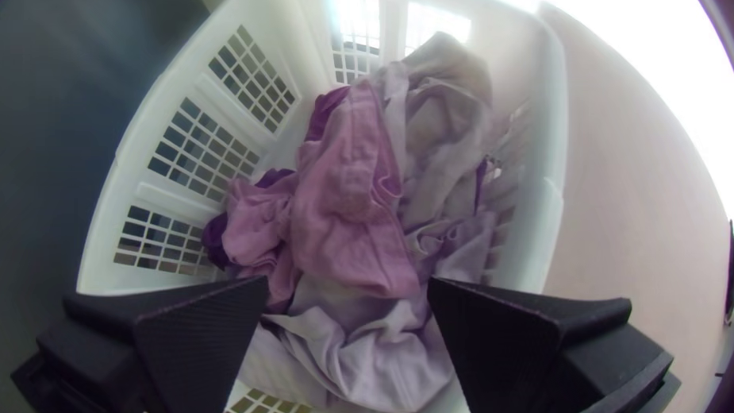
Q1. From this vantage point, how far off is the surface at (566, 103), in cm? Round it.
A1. 19cm

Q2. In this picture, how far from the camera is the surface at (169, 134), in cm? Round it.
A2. 26cm

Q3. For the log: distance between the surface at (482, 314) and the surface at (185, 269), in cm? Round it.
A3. 43cm

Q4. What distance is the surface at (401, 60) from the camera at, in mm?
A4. 338mm

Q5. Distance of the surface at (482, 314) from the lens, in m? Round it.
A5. 0.07m

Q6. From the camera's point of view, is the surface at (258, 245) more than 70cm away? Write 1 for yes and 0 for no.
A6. 0

